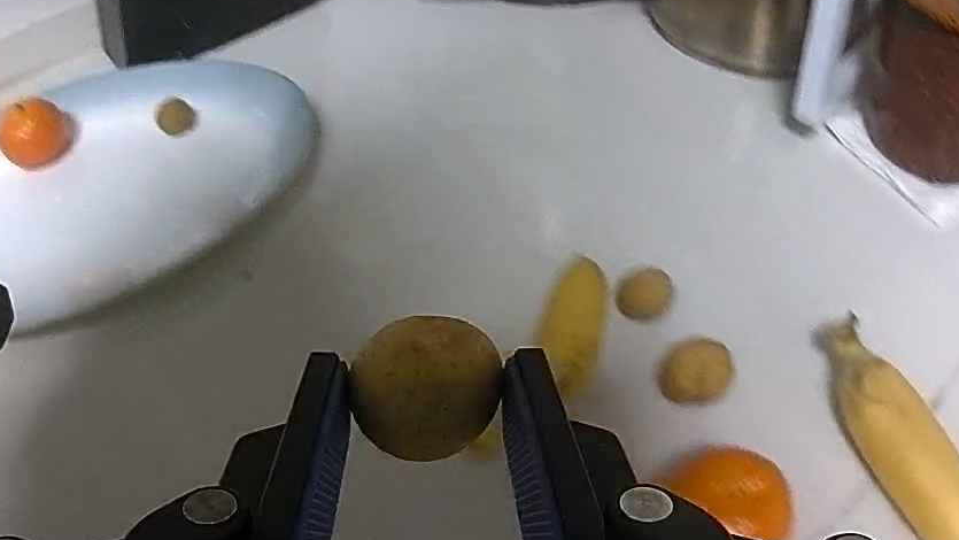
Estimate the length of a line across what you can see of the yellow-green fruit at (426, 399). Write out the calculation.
Physical size ≈ 2.5 cm
Opposite edges: (426, 316), (426, 460)
Apparent size = 460 - 316 = 144 px
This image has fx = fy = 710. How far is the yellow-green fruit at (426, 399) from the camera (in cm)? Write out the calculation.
Depth = focal length × physical size / apparent size = 710 × 2.5 / 144 = 12.3 cm
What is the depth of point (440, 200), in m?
0.356
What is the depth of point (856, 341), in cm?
23.2
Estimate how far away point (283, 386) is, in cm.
27.8
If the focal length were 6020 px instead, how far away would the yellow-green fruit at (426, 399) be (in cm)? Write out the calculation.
Depth = focal length × physical size / apparent size = 6020 × 2.5 / 144 = 104.5 cm
